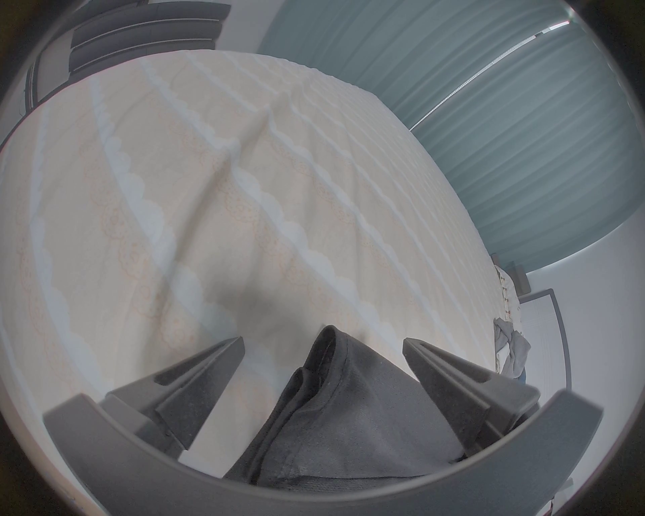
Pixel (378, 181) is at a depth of 0.235m.
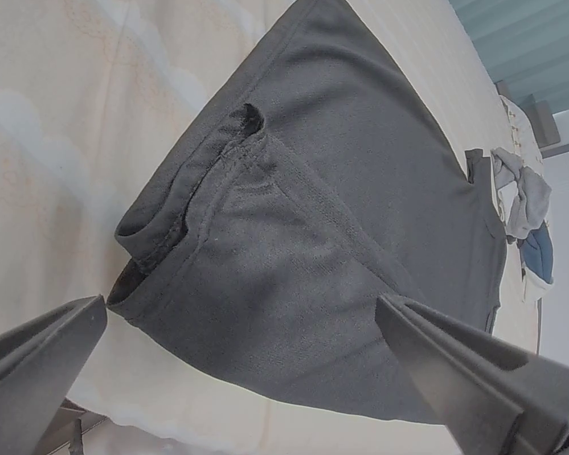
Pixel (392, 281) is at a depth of 0.230m.
